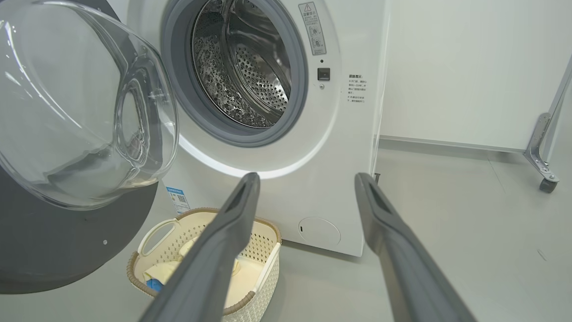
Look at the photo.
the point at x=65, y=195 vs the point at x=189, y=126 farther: the point at x=189, y=126
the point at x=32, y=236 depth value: 10.4in
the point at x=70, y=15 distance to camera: 11.8in
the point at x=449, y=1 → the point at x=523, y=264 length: 32.5in
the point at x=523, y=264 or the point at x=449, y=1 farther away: the point at x=449, y=1
